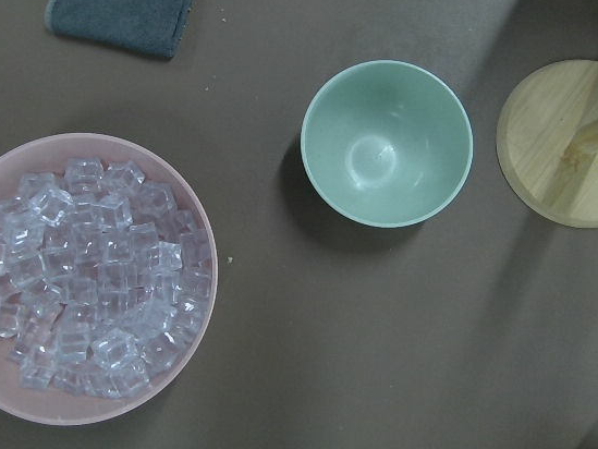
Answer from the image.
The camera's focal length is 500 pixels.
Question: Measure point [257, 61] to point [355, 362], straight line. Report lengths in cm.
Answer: 28.1 cm

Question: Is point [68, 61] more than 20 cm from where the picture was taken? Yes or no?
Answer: Yes

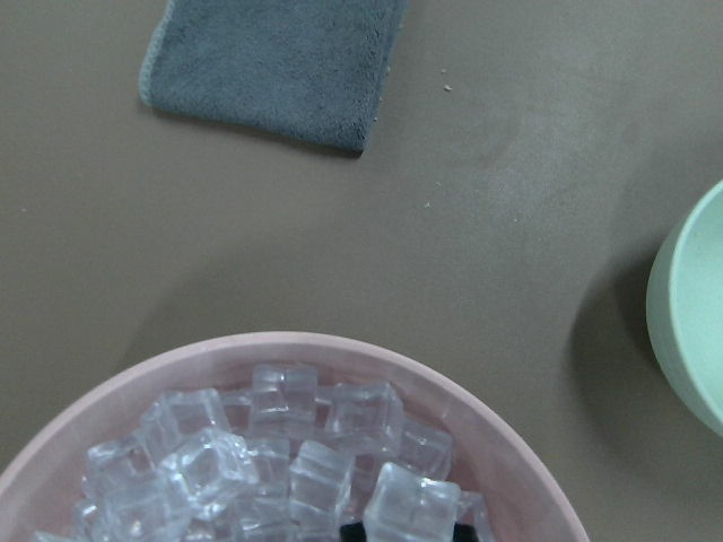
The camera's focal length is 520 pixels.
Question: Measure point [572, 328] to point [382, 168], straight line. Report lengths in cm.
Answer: 12.7 cm

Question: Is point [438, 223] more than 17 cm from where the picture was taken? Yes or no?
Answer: Yes

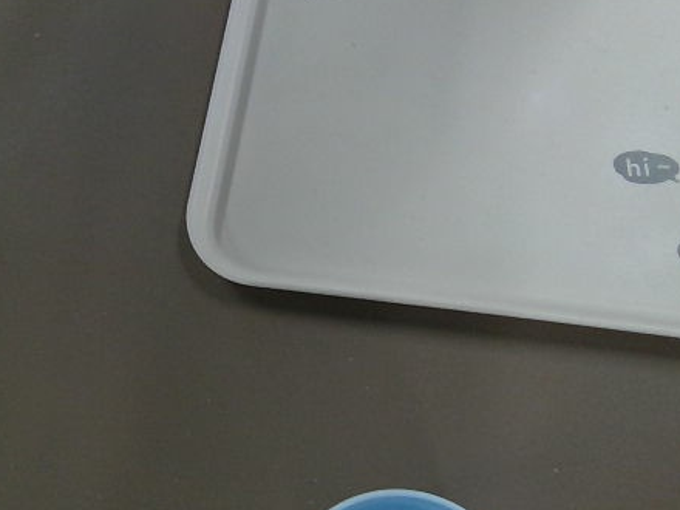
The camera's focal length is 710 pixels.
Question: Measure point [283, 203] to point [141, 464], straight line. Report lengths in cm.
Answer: 13.2 cm

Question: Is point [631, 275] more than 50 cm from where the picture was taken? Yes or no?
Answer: No

